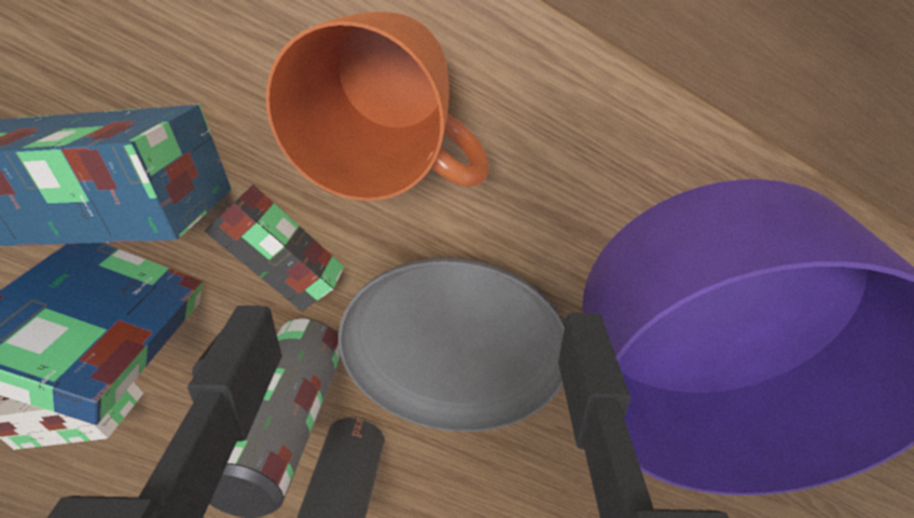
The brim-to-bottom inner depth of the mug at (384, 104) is 7.8 centimetres.
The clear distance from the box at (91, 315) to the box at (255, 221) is 6.6 centimetres.
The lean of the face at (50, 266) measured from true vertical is 0 degrees.
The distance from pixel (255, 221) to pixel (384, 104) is 11.0 centimetres.
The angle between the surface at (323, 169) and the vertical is 2 degrees.
